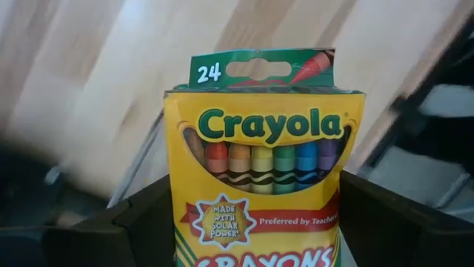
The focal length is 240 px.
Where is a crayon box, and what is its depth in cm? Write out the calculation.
Position in the image: (261, 133)
Endpoints: (168, 157), (348, 157)
Apparent size = 348 - 168 = 180 px
Physical size: about 6.2 cm
Depth = focal length * physical size / apparent size = 240 * 6.2 / 180 = 8.3 cm
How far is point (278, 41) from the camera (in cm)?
24.6
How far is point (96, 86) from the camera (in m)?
0.229
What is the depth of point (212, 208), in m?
0.083
